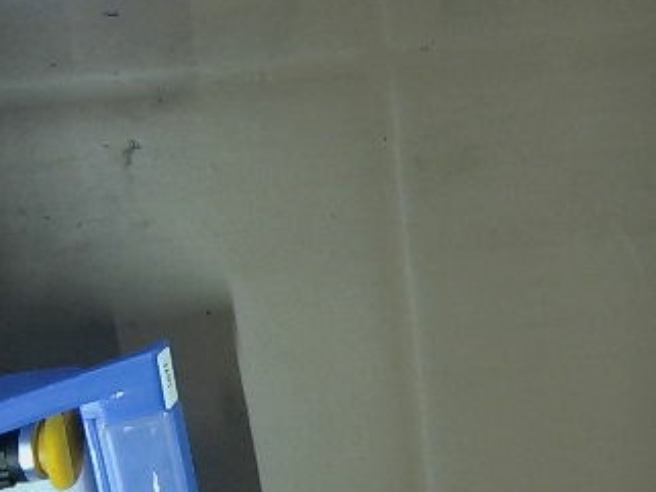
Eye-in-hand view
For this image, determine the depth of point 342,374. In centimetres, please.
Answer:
45.6 centimeters
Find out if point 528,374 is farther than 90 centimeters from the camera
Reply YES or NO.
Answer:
NO
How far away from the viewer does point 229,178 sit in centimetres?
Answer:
44.2 centimeters
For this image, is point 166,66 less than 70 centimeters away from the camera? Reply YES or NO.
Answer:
YES
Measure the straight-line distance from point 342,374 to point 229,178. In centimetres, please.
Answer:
10.7 centimeters
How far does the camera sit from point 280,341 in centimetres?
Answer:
45.5 centimeters
